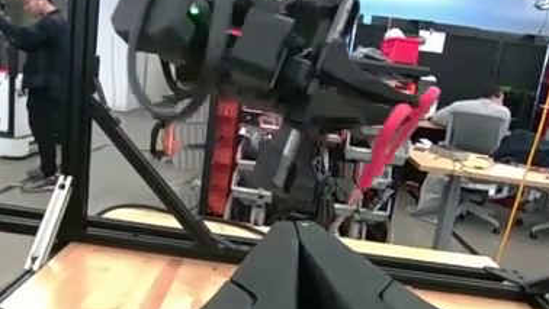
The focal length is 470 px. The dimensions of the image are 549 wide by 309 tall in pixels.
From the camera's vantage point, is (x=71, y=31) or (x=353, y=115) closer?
(x=353, y=115)

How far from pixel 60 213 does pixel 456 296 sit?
23.87 inches

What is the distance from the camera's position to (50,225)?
655mm

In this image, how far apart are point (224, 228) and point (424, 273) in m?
0.345

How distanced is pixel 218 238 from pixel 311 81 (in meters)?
0.448

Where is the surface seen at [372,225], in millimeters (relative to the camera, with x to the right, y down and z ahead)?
(471, 347, 2319)

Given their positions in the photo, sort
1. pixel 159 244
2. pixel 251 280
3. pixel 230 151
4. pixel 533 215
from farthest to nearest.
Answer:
1. pixel 533 215
2. pixel 230 151
3. pixel 159 244
4. pixel 251 280

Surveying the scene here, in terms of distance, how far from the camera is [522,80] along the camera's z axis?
3.865m

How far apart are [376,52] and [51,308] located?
2001 mm

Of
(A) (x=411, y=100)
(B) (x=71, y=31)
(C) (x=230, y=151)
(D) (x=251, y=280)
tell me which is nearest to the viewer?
(D) (x=251, y=280)

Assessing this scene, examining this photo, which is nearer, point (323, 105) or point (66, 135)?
point (323, 105)

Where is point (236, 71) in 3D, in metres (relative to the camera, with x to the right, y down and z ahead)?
(-0.029, -0.061, 0.346)

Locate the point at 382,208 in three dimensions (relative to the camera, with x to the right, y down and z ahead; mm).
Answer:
(520, 261, 2319)

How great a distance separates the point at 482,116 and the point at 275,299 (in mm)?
2794

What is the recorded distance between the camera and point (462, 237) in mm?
3361

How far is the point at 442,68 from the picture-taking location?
3881 mm

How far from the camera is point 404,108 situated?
13.95 inches

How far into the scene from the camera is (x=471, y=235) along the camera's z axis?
3.425 m

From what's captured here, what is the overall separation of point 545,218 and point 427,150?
5.806 feet

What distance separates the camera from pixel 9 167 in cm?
359.0

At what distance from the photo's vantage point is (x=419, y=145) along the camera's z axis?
2696mm

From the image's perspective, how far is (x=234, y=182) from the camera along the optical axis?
245.2 centimetres

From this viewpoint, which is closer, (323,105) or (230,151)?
(323,105)
